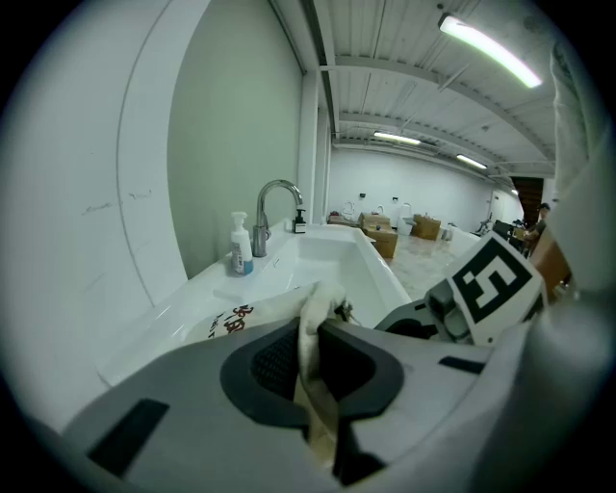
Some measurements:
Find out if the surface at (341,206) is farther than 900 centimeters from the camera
no
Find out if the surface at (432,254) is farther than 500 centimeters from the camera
no
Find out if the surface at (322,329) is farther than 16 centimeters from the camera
no
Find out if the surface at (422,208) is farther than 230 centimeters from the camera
yes
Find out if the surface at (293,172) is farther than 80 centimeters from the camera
yes
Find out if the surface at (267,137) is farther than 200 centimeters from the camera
no
